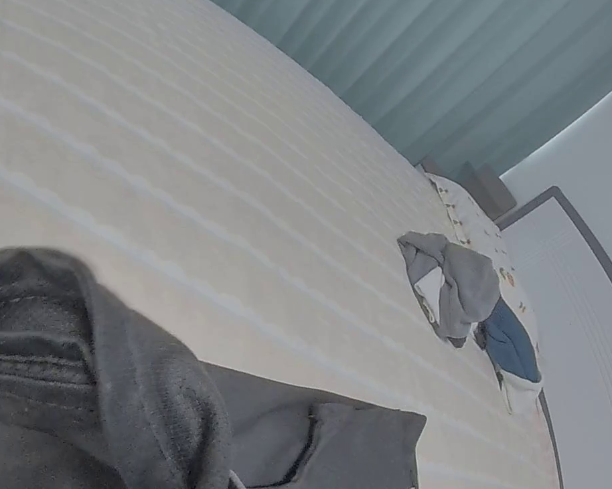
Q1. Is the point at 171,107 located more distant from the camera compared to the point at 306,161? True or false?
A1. False.

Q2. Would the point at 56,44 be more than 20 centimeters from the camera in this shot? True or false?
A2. True.

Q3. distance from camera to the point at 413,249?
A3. Approximately 72.1 centimeters.

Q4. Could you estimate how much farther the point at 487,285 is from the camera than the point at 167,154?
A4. Approximately 32.3 centimeters.

